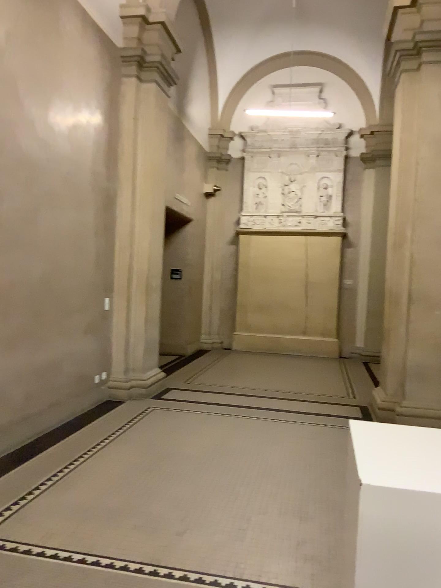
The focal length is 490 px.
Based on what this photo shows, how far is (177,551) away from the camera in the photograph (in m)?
2.65

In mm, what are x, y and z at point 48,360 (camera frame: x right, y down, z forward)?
(-1630, 643, 4590)

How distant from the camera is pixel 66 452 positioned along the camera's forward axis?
4051 mm

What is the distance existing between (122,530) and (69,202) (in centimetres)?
324

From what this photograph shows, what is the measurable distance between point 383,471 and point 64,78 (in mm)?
4771

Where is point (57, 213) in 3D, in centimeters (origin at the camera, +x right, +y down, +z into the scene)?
(-157, -76, 468)

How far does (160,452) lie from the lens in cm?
412

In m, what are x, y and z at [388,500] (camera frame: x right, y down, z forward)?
(0.43, 0.54, 1.25)

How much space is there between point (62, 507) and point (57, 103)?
3.58m

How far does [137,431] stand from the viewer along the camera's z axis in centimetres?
463

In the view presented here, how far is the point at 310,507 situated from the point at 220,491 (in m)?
0.62

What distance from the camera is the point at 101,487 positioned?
342cm

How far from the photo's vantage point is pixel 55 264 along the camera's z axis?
4664mm

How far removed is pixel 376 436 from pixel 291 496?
1.96 m

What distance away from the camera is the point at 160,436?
14.9 feet

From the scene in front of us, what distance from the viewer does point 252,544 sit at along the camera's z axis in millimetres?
2748

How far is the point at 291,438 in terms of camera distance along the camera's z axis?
459 cm
